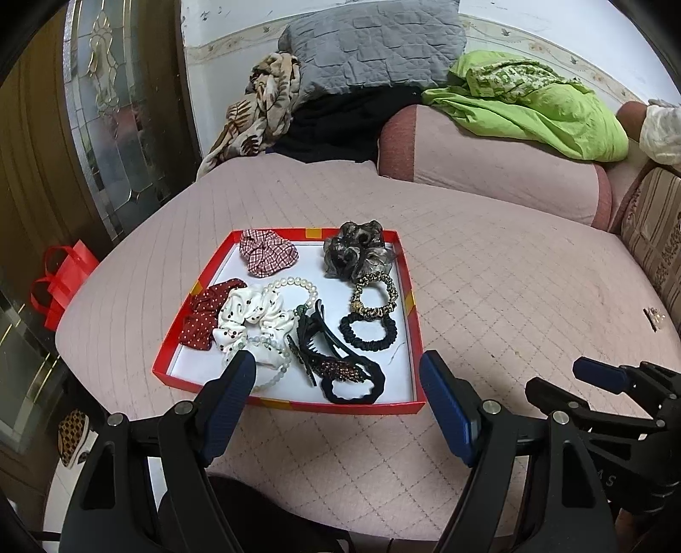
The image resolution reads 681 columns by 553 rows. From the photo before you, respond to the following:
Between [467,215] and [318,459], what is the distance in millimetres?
511

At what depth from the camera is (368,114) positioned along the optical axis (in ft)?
2.04

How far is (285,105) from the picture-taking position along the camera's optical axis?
664mm

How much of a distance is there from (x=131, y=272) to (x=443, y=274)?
21.16 inches

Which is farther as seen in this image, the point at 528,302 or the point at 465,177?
the point at 465,177

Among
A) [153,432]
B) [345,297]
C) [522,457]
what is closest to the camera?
[153,432]

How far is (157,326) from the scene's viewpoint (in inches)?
11.13

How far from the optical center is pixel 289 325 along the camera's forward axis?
26.1 centimetres

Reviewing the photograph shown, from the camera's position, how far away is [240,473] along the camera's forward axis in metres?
0.18

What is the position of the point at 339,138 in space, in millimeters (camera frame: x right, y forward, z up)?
(3, 680, 430)

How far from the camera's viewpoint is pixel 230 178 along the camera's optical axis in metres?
0.66

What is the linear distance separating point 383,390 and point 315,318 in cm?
9.8

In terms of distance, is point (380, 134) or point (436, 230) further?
point (380, 134)

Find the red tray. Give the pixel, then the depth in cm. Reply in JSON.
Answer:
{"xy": [403, 369], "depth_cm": 24.2}

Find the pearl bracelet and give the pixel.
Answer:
[294, 281]

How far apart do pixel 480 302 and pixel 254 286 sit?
11.16 inches

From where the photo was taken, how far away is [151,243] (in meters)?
0.44

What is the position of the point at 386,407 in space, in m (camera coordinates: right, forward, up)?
(0.040, 0.199, -0.102)

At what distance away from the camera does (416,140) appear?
59.5 centimetres
